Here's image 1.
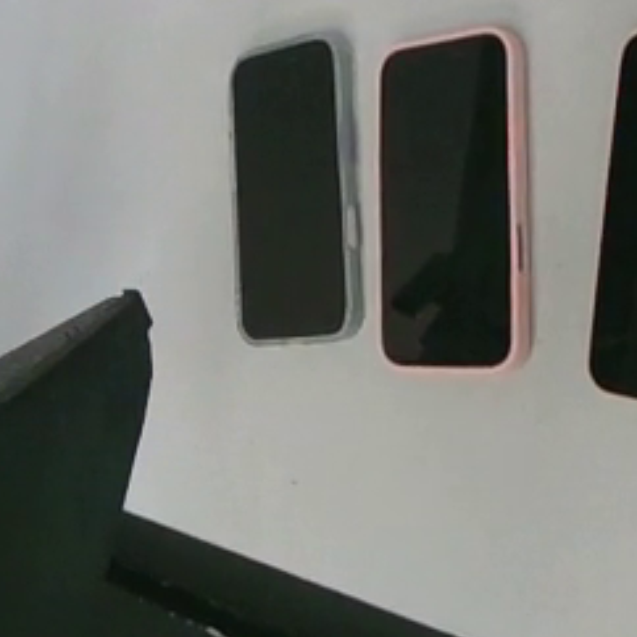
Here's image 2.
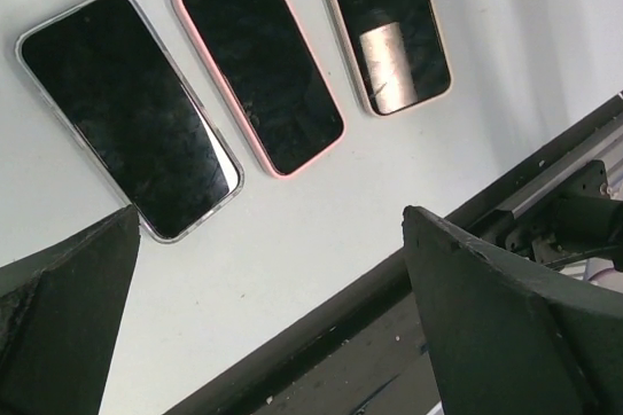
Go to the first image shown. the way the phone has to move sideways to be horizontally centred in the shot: left.
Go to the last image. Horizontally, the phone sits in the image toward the left.
